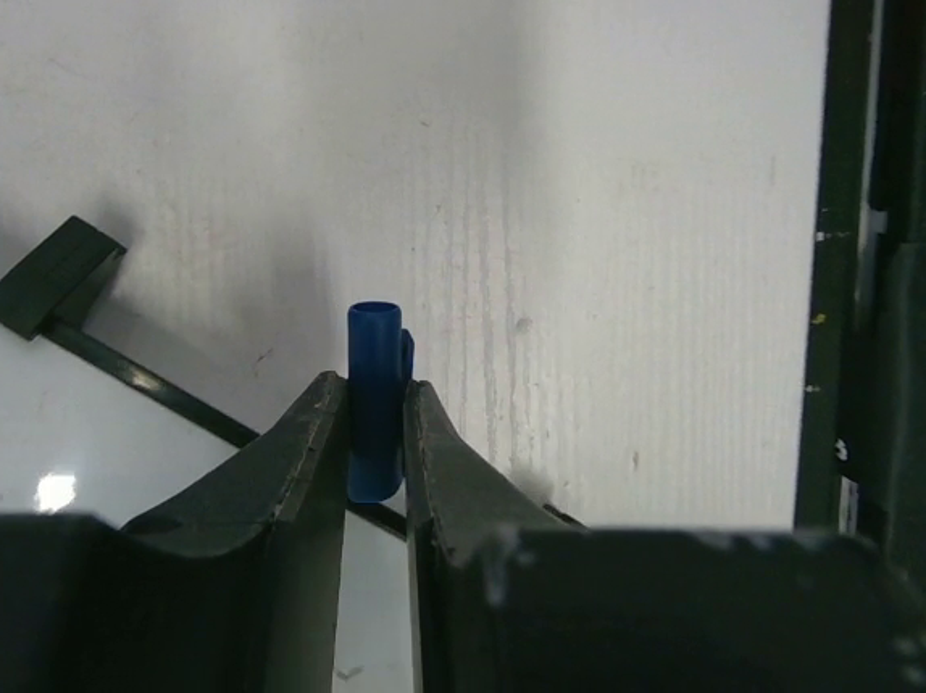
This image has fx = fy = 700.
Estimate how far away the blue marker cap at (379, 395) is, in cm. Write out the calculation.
True span ≈ 4.3 cm
Edge pixels: (379, 302), (379, 502)
Span in the image = 502 - 302 = 200 px
Depth = focal length · true span / span in the image = 700 · 4.3 / 200 = 15.1 cm
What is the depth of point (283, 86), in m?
0.184
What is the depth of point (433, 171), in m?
0.193
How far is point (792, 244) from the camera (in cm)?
21.4
